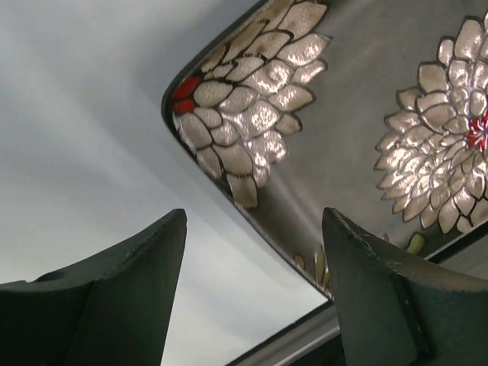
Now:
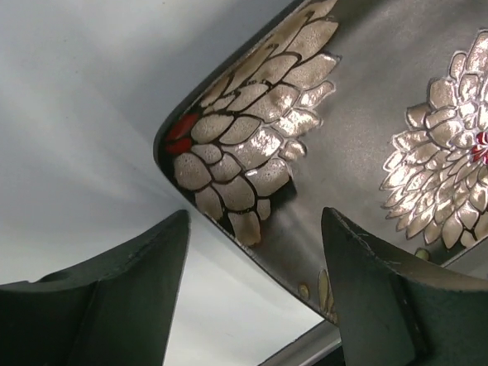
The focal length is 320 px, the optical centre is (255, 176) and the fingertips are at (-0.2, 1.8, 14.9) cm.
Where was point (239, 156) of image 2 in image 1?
[238, 124]
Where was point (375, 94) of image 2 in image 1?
[366, 75]
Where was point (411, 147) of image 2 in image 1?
[404, 130]
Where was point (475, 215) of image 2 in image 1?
[471, 202]
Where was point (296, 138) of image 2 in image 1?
[291, 113]
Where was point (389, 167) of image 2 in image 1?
[383, 148]
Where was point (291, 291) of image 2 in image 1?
[287, 259]
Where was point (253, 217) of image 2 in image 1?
[250, 182]
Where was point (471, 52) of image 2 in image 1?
[459, 38]
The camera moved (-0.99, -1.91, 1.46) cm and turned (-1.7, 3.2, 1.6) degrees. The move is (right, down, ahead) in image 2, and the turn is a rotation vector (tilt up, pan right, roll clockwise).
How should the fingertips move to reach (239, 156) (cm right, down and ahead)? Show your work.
Match in image 1: (238, 124)
Lens distortion: small
Without the rotation = (238, 124) rotated by (1.7, -3.2, -1.6) degrees = (218, 115)
Disparity in y = 115 - 156 = -41 px
Pixels from centre = 115 - 176 = -61 px
Depth = (focal length * move down - pixels from centre * move ahead) / disparity = (320 * (-1.91) - (-61) * 1.46) / (-41) = (-611.2 - (-89.06)) / (-41) = -522.14 / (-41) = 12.7 cm
Right of the camera = (x - centre x) * depth / focal length = (239 - 255) * 12.7 / 320 = -0.6 cm
Down from the camera = (y - centre y) * depth / focal length = (156 - 176) * 12.7 / 320 = -0.8 cm
Offset = (right, down, depth) - fingertips = (-0.6, -0.8, 12.7) - (-0.2, 1.8, 14.9) = (-0.4, -2.6, -2.2) cm
Between the fingers? no
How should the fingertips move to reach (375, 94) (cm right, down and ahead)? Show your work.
Match in image 1: (366, 75)
Lens distortion: small
Without the rotation = (366, 75) rotated by (1.7, -3.2, -1.6) degrees = (344, 64)
Disparity in x = 344 - 375 = -31 px
Pixels from centre = 344 - 255 = 89 px
Depth = (focal length * move right - pixels from centre * move ahead) / disparity = (320 * (-0.99) - 89 * 1.46) / (-31) = (-316.8 - 129.94) / (-31) = -446.74 / (-31) = 14.4 cm
Right of the camera = (x - centre x) * depth / focal length = (375 - 255) * 14.4 / 320 = 5.4 cm
Down from the camera = (y - centre y) * depth / focal length = (94 - 176) * 14.4 / 320 = -3.7 cm
Offset = (right, down, depth) - fingertips = (5.4, -3.7, 14.4) - (-0.2, 1.8, 14.9) = (5.6, -5.5, -0.5) cm
Between the fingers? no
